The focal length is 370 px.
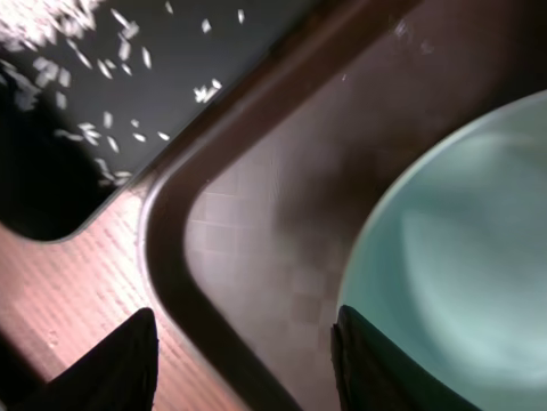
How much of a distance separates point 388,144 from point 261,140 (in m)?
0.045

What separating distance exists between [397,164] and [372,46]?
0.042m

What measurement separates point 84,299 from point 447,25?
0.185 m

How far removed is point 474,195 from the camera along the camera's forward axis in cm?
13.1

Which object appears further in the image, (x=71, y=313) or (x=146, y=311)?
(x=71, y=313)

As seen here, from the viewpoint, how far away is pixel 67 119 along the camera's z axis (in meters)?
0.146

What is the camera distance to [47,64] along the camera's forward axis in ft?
0.465

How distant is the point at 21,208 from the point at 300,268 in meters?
0.107

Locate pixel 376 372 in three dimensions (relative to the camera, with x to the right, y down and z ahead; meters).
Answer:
(0.019, 0.030, 0.069)

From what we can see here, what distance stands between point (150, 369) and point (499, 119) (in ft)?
0.410

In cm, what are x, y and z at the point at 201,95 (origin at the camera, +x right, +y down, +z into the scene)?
(-2.8, -4.2, 13.8)

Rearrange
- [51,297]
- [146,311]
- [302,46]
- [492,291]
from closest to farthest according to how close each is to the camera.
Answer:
1. [146,311]
2. [302,46]
3. [492,291]
4. [51,297]

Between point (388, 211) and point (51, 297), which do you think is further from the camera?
point (51, 297)

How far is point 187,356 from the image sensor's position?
168 millimetres

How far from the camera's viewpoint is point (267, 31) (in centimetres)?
13.0

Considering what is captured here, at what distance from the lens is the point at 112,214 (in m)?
0.158

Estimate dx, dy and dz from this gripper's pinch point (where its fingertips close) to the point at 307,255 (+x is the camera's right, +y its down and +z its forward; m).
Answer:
(0.022, -0.015, 0.054)

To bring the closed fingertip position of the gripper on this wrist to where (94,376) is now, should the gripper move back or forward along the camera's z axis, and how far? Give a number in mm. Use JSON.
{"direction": "back", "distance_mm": 36}

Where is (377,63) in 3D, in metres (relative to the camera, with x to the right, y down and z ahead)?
(0.035, -0.048, 0.129)

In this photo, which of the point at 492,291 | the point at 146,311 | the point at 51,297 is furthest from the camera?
the point at 51,297

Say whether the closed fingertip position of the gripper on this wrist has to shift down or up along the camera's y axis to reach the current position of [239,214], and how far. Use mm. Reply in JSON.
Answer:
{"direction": "up", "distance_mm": 31}

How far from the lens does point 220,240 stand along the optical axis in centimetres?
15.1

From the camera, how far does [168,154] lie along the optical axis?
0.145 m

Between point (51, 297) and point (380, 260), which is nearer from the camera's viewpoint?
point (380, 260)

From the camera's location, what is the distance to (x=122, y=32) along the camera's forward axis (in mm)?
135

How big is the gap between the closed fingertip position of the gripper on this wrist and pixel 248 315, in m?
0.064
